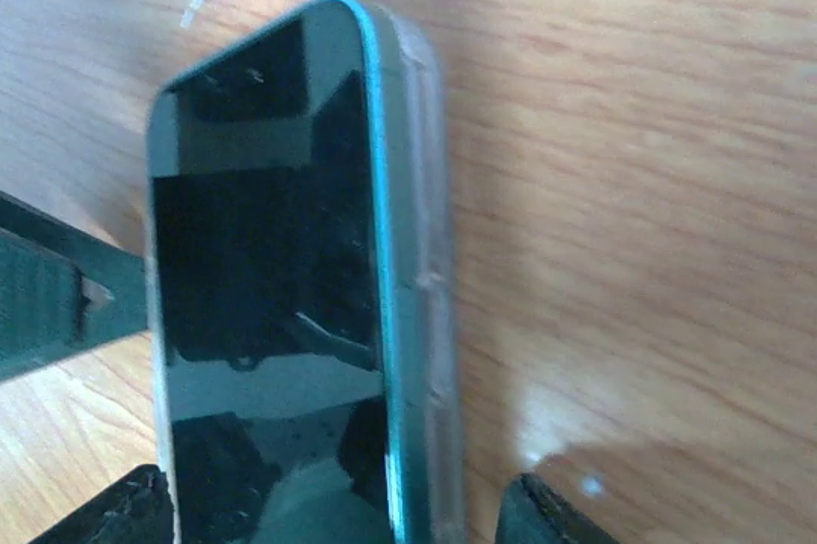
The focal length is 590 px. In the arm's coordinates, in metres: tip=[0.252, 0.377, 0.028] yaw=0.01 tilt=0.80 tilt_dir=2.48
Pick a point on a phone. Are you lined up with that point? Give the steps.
Phone: at (310, 445)
Spot straight below the gripper: (341, 493)
Gap right in the image ≈ -0.006 m
Gap up in the image ≈ 0.006 m
Image right, in the arm's axes = (cos(yaw), sin(yaw)) = (cos(0.01), sin(0.01)) = (1.000, 0.010)
Image up, in the arm's axes = (-sin(yaw), cos(yaw)) = (-0.010, 1.000)
Move = gap right × image right + gap up × image up = -0.006 × (1.000, 0.010) + 0.006 × (-0.010, 1.000) = (-0.006, 0.006) m
Target = tip + move = (0.252, 0.377) + (-0.006, 0.006) = (0.246, 0.383) m
Length of the move = √((-0.006)² + 0.006²) = 0.008 m
Lined up (within 0.02 m)? 0.008 < 0.02, so yes
